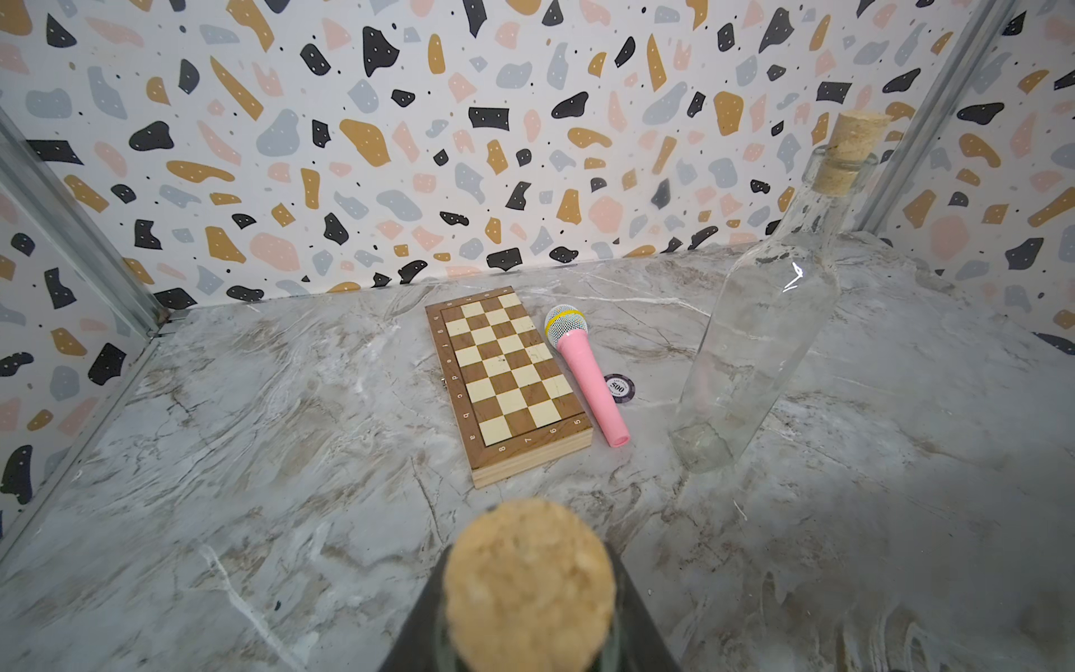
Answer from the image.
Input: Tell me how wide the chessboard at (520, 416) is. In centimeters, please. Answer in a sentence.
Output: A grasp on the chessboard at (520, 416) requires a jaw opening of about 11.9 centimeters.
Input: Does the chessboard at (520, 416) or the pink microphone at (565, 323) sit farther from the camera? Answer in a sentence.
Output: From the camera's viewpoint, the farther of the chessboard at (520, 416) and the pink microphone at (565, 323) is the pink microphone.
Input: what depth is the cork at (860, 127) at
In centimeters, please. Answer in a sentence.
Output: The cork at (860, 127) lies at roughly 18.4 centimeters from the camera.
